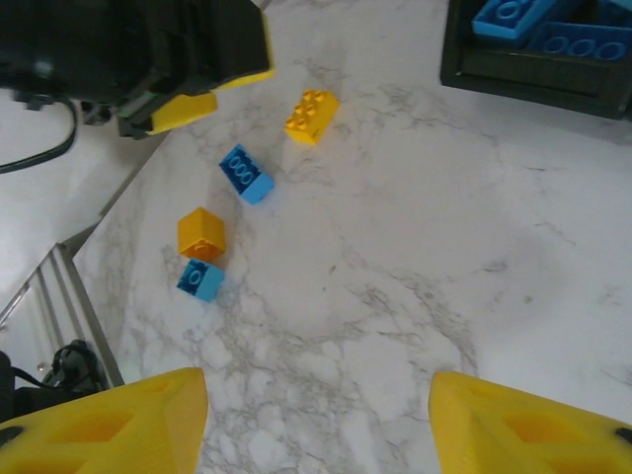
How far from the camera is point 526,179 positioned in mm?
250

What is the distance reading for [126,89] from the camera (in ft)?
0.670

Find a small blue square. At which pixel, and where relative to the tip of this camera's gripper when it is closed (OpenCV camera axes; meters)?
(200, 280), offset (-0.102, 0.000, 0.250)

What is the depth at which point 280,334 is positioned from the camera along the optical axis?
0.301m

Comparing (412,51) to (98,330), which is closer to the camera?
(412,51)

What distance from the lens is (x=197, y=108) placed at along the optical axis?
30.1 cm

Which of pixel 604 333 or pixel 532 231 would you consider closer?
pixel 604 333

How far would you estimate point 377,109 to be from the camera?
34.7cm

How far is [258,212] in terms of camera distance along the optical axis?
0.373 m

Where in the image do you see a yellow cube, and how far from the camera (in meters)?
(200,234), 0.353 meters

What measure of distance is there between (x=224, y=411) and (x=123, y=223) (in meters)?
0.308

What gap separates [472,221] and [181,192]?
1.098 ft

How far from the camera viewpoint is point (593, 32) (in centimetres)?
23.9

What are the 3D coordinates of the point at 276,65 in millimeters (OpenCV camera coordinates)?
(-48, -210, 465)

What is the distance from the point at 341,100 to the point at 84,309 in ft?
1.259

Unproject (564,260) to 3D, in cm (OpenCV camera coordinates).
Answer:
(14.2, 1.1, 22.0)

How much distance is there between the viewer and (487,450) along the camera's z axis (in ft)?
0.209

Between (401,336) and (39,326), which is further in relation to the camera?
(39,326)

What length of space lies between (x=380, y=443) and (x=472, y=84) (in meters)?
0.243
